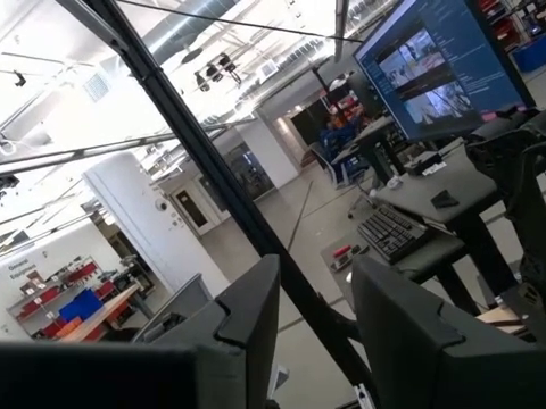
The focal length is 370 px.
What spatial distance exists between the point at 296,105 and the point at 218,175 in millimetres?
4692

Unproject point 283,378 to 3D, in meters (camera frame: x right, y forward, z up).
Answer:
(0.052, 1.726, -0.819)

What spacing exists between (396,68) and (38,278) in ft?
17.43

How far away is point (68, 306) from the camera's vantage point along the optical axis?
144.81 inches

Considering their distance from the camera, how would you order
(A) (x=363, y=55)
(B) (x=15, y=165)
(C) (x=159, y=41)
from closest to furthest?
(A) (x=363, y=55) → (B) (x=15, y=165) → (C) (x=159, y=41)

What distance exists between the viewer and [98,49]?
3.47 m

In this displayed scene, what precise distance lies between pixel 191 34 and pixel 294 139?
6.985 ft

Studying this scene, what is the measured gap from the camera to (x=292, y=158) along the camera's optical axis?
5196mm

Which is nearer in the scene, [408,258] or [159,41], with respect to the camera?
[408,258]

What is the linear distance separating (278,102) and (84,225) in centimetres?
312.6

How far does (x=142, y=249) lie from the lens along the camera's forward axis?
414.5 centimetres

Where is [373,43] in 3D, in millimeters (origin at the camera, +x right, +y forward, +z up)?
(342, 1241, 545)

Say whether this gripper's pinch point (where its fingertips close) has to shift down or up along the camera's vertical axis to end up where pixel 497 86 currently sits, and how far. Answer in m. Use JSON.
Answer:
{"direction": "up", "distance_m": 0.286}

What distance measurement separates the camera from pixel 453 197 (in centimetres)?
104.8

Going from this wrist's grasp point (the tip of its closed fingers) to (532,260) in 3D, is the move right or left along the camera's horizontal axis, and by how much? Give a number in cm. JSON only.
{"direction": "right", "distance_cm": 39.0}

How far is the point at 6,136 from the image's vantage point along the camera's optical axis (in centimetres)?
362.9

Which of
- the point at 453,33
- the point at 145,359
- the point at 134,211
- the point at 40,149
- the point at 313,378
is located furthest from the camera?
the point at 134,211

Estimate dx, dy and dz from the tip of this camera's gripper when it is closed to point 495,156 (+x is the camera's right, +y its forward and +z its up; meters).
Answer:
(0.276, 0.361, 0.082)

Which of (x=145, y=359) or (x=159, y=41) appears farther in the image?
(x=159, y=41)

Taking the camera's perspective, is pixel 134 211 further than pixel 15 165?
Yes

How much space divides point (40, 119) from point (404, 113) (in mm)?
3607

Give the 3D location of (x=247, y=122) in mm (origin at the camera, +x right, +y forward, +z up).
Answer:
(-354, 5183, 1153)

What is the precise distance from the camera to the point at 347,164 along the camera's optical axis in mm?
3755

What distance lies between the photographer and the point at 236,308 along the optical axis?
7.1cm

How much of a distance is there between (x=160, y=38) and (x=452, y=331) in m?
3.76

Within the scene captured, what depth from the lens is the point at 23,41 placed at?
288.4 cm

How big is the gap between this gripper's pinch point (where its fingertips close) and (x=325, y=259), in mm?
1346
